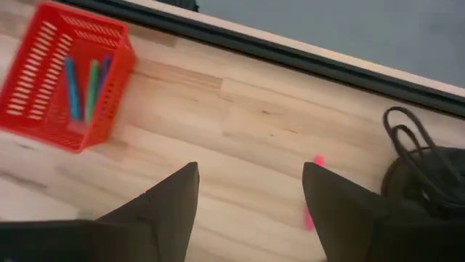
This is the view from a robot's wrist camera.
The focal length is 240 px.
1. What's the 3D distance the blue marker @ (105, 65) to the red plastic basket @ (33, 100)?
about 0.093 m
